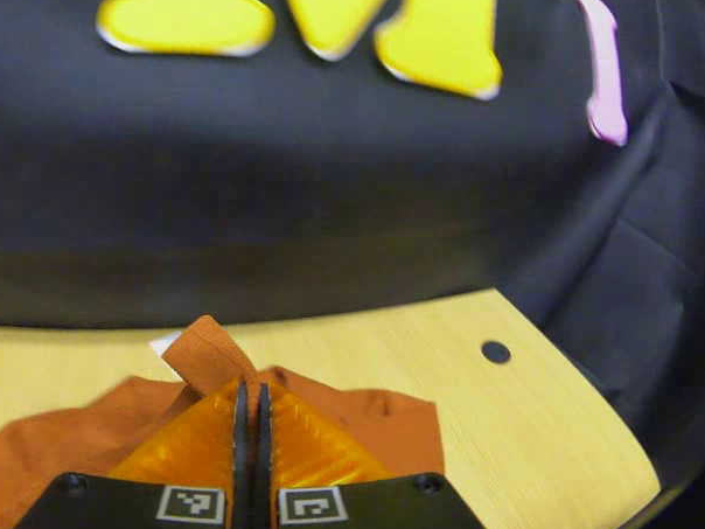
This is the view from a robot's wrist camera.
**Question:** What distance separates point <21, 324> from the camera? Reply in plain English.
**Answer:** Roughly 299 mm from the viewpoint.

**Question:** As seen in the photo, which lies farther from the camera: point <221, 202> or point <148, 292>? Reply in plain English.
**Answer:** It's point <148, 292>.

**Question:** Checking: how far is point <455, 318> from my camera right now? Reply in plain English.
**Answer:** I'd say 531 mm.

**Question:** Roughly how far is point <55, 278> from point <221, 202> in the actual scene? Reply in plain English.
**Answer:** They're about 191 mm apart.

